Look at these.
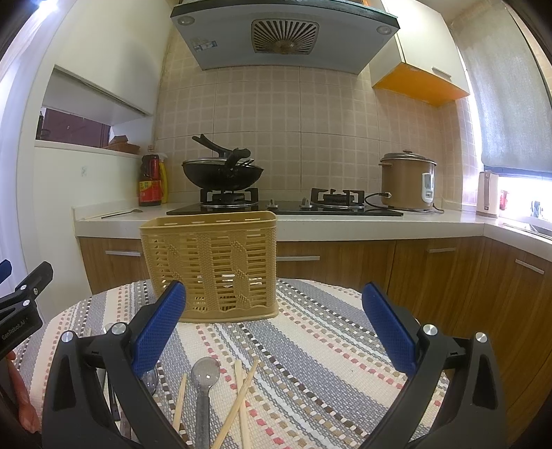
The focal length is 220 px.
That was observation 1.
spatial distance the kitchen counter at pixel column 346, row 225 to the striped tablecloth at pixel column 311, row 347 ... 0.328 metres
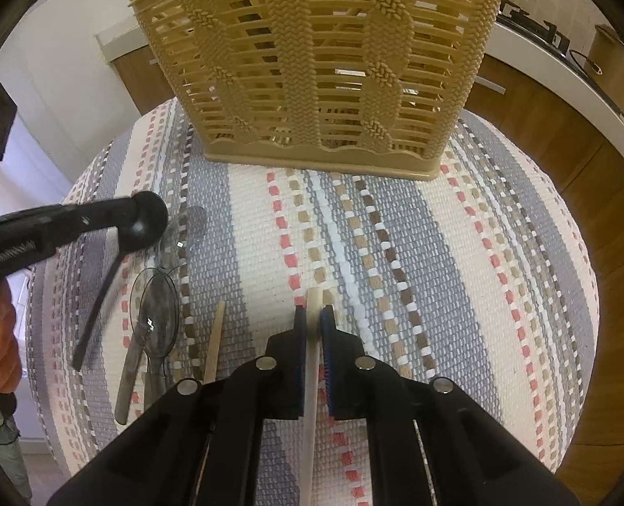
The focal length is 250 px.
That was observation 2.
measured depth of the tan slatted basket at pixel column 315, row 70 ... 0.099 metres
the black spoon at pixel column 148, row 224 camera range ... 0.141 metres
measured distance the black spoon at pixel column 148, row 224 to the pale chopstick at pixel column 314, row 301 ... 0.118 metres
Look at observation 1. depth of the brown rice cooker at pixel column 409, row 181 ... 0.745 metres
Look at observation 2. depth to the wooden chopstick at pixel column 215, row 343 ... 0.126 metres
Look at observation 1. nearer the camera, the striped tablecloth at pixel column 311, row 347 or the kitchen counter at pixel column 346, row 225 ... the striped tablecloth
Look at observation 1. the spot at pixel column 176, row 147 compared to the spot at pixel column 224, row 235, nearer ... the spot at pixel column 224, row 235
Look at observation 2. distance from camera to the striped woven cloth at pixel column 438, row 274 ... 0.133 metres
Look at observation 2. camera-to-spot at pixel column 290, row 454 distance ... 0.101 metres
